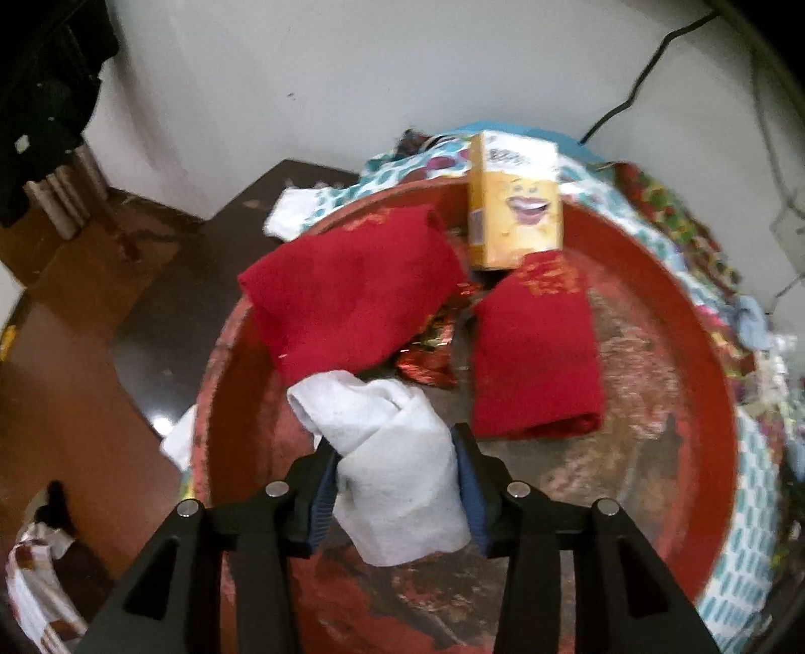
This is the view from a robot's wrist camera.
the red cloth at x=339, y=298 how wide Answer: around 6.3 centimetres
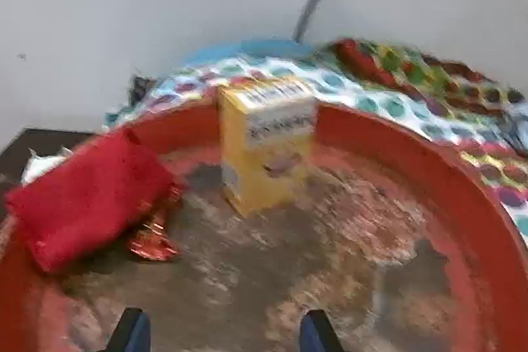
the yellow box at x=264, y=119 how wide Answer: around 5.7 centimetres
